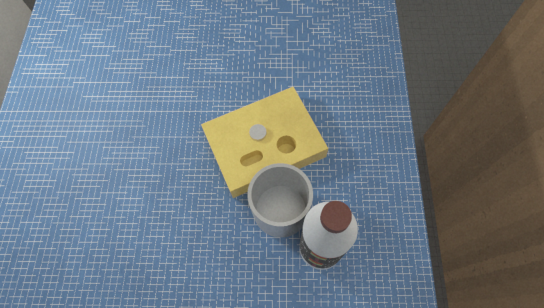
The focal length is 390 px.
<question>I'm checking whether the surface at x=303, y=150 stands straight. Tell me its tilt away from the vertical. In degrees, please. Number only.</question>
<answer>90</answer>
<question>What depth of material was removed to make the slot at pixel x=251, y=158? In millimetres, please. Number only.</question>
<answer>18</answer>
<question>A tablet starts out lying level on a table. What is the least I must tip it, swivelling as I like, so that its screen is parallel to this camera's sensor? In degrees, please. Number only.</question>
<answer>23</answer>
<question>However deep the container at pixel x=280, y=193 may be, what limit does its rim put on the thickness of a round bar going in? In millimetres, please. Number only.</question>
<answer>74</answer>
